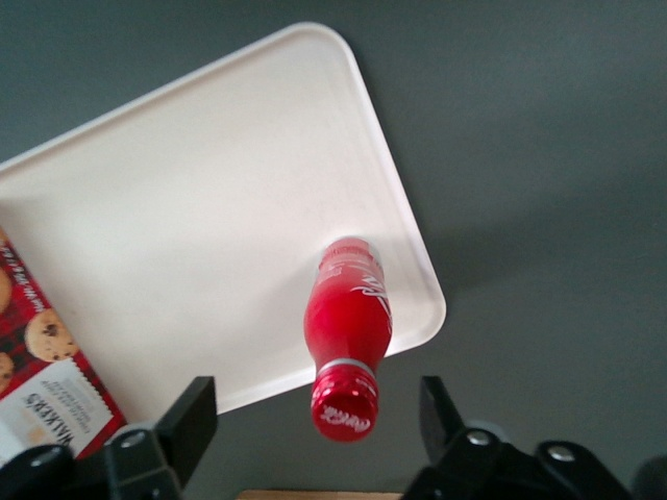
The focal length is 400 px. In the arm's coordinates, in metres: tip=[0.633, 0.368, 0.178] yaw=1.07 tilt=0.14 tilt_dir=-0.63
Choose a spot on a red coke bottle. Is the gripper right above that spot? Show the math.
Red coke bottle: pixel (346, 324)
Spot straight below the gripper: (319, 336)
Offset right in the image: about 0.014 m
Offset up in the image: about 0.004 m
Image right, in the arm's axes = (cos(yaw), sin(yaw)) = (cos(1.07), sin(1.07)) = (0.480, 0.877)
Image up, in the arm's axes = (-sin(yaw), cos(yaw)) = (-0.877, 0.480)
Move = offset right * image right + offset up * image up = 0.014 * (0.480, 0.877) + 0.004 * (-0.877, 0.480) = (0.003, 0.014) m
New position = tip + move = (0.633, 0.368) + (0.003, 0.014) = (0.636, 0.382) m
Distance to move = sqrt(0.003^2 + 0.014^2) = 0.014 m
Lined up (within 0.02 m)? 0.014 < 0.02, so yes
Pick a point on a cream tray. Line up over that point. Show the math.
Cream tray: pixel (189, 219)
Spot straight below the gripper: (319, 336)
Offset right in the image: about -0.114 m
Offset up in the image: about 0.034 m
Image right, in the arm's axes = (cos(yaw), sin(yaw)) = (cos(1.07), sin(1.07)) = (0.480, 0.877)
Image up, in the arm's axes = (-sin(yaw), cos(yaw)) = (-0.877, 0.480)
Move = offset right * image right + offset up * image up = -0.114 * (0.480, 0.877) + 0.034 * (-0.877, 0.480) = (-0.085, -0.084) m
New position = tip + move = (0.633, 0.368) + (-0.085, -0.084) = (0.548, 0.284) m
Distance to move = sqrt((-0.085)^2 + (-0.084)^2) = 0.120 m
Lined up already (within 0.02 m)? 0.120 >= 0.02, so no
